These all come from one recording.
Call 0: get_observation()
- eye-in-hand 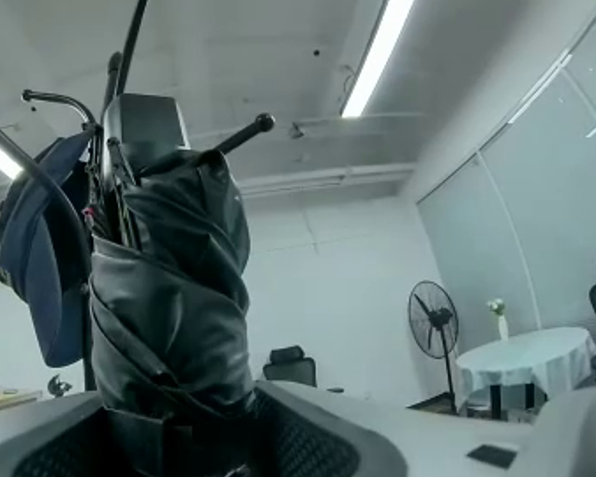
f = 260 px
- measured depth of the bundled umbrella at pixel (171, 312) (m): 0.07
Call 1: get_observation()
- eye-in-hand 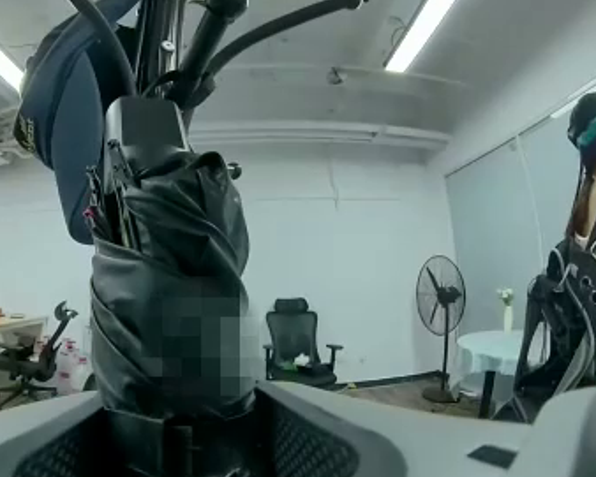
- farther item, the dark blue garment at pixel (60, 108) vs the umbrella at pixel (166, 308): dark blue garment
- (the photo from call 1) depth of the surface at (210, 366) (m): 0.08
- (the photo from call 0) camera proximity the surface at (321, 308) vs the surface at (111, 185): surface at (111, 185)
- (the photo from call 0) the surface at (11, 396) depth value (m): 1.37
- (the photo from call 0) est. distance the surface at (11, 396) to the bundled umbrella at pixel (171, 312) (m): 3.43
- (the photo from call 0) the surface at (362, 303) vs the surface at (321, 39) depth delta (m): 0.68
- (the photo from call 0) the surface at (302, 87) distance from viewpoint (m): 3.05
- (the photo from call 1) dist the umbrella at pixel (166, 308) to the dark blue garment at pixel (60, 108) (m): 0.18
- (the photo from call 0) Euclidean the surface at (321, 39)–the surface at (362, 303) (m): 2.87
